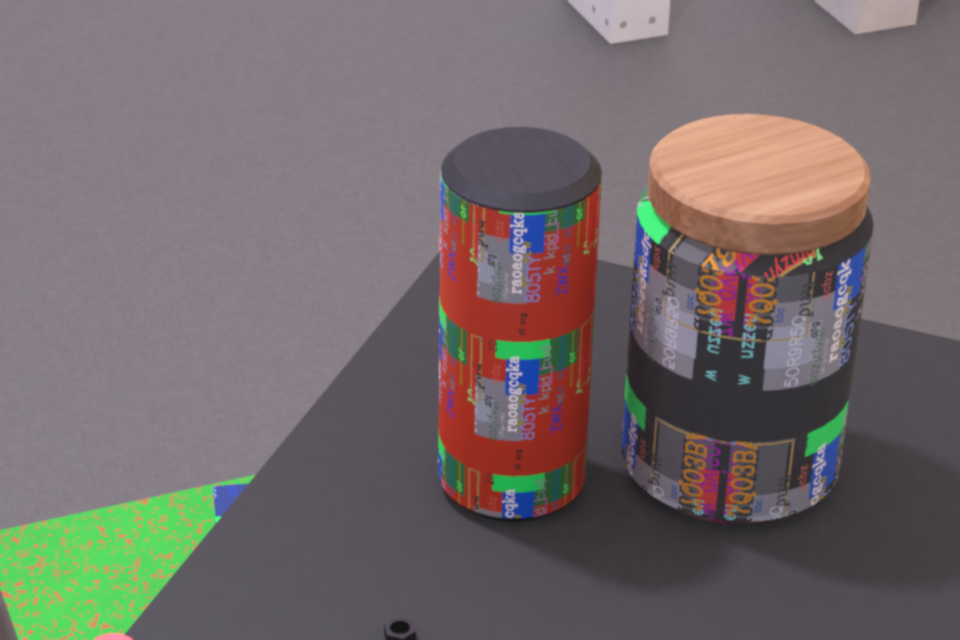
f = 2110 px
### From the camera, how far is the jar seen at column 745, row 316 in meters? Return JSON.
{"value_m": 0.694}

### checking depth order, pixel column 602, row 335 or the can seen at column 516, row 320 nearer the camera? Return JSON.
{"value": "can seen at column 516, row 320"}

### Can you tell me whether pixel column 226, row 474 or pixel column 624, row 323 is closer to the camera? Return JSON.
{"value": "pixel column 624, row 323"}

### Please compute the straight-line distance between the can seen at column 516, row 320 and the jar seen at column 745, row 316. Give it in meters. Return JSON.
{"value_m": 0.075}

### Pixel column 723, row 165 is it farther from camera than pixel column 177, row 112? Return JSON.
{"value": false}

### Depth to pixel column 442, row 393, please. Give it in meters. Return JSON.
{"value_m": 0.735}

